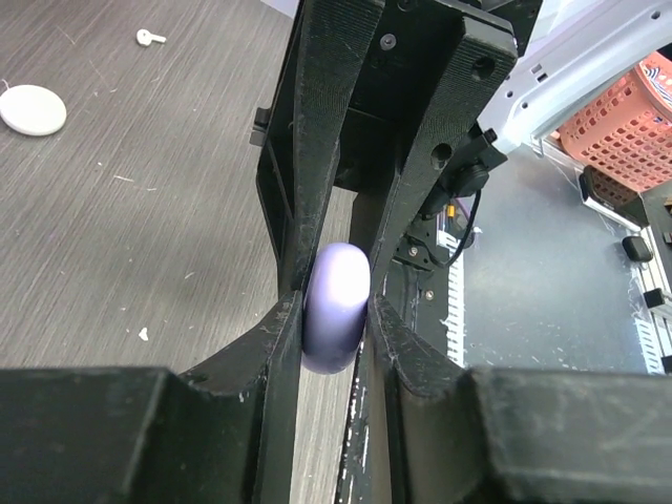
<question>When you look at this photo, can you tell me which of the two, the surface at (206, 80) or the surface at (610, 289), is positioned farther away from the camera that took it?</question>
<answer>The surface at (610, 289)</answer>
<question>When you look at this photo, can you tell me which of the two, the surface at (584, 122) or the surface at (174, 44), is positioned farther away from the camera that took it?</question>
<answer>The surface at (584, 122)</answer>
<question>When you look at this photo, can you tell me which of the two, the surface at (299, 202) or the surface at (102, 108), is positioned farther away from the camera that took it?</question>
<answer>The surface at (102, 108)</answer>
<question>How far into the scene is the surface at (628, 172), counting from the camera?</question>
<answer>Approx. 79cm</answer>
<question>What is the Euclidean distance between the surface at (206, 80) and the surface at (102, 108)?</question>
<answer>Approx. 13cm</answer>
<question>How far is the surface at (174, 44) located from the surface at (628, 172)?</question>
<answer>Approx. 82cm</answer>
